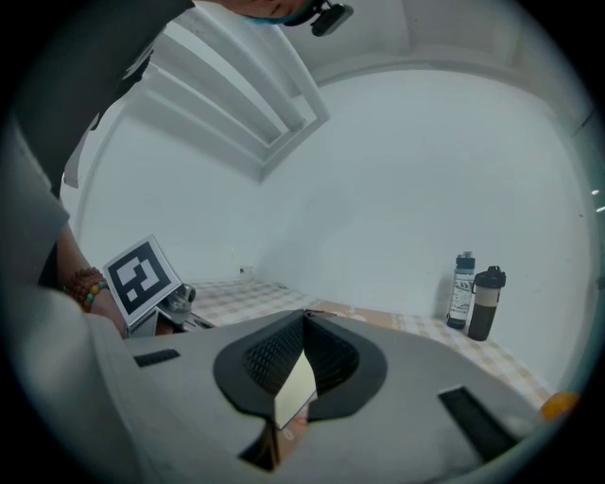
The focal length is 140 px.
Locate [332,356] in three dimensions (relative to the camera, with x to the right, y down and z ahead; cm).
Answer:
(1.7, 6.8, 6.8)

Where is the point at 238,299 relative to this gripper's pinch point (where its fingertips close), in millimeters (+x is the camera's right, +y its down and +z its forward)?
(-251, 187, 409)

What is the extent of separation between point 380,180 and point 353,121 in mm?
419

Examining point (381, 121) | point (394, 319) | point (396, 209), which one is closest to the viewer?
point (394, 319)

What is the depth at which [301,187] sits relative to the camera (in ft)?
2.480

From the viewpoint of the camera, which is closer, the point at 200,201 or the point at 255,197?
the point at 200,201

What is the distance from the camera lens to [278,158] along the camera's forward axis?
2.884 ft

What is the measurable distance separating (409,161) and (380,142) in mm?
174

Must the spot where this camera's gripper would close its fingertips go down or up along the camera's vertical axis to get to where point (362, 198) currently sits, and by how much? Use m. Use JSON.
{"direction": "up", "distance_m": 0.234}

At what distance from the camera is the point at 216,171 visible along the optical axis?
0.719m

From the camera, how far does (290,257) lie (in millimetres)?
735

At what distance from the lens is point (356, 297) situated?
55.2 cm

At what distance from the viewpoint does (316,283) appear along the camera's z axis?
2.132 feet

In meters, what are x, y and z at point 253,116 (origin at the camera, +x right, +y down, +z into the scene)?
(-0.358, -0.886, 0.814)

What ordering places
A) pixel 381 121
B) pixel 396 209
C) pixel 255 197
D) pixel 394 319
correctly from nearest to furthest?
pixel 394 319 < pixel 396 209 < pixel 381 121 < pixel 255 197

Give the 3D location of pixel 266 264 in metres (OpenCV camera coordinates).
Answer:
(-0.219, 0.148, 0.814)

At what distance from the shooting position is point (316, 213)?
27.29 inches

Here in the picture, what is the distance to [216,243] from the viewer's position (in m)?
0.740

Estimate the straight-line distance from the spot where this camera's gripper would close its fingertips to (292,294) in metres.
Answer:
0.588

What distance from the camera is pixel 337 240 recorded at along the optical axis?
2.045ft

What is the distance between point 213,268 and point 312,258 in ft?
1.845

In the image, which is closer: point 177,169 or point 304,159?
point 177,169

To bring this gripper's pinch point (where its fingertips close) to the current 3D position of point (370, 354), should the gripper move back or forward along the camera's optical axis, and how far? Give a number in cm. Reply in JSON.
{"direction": "back", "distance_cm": 5.8}

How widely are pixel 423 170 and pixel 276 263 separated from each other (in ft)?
2.771

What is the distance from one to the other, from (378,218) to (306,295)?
1.552 ft

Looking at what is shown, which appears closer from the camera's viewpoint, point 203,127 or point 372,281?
point 372,281

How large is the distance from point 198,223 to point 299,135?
0.815 meters
